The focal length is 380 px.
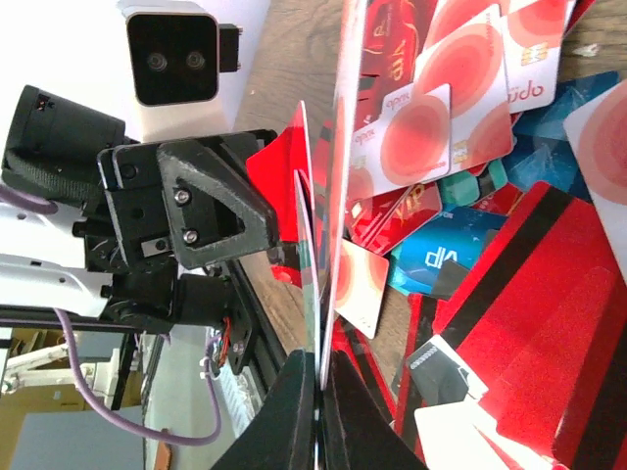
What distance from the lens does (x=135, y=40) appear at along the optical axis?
0.167 m

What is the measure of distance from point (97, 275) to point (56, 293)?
0.125 ft

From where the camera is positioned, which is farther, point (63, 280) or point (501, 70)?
point (63, 280)

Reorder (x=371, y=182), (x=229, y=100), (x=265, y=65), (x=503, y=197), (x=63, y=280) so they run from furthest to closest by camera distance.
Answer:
(x=229, y=100) → (x=265, y=65) → (x=63, y=280) → (x=371, y=182) → (x=503, y=197)

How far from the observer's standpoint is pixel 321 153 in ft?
1.158

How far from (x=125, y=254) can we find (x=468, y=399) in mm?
187

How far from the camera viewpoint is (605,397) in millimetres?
131

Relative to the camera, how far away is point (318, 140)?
364 millimetres

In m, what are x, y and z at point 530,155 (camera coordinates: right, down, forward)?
(0.100, -0.037, 0.174)

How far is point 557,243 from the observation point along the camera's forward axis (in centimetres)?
15.3

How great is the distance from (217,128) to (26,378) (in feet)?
5.043

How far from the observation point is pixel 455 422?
0.179 m

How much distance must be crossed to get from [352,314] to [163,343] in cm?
68.2

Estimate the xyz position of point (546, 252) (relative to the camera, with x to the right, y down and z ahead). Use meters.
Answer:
(0.097, 0.007, 0.156)

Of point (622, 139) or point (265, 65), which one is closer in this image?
point (622, 139)

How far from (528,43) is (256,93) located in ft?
1.473

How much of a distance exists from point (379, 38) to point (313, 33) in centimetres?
16.3

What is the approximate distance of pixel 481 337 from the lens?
0.567ft

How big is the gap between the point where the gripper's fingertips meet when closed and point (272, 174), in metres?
0.084

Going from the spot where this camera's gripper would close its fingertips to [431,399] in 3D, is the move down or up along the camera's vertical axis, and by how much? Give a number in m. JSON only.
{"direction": "down", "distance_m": 0.049}

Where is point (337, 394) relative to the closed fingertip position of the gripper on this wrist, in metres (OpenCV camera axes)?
(0.003, -0.005, -0.025)

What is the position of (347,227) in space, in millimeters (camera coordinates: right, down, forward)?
(27, -5, 288)

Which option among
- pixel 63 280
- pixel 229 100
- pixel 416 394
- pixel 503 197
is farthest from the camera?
pixel 229 100

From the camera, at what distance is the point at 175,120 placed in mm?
198

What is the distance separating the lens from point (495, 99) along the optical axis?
0.187m

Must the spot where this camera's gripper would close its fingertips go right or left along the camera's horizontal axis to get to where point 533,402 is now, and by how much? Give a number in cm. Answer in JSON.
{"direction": "right", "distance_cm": 8.7}

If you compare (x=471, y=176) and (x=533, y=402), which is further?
(x=471, y=176)
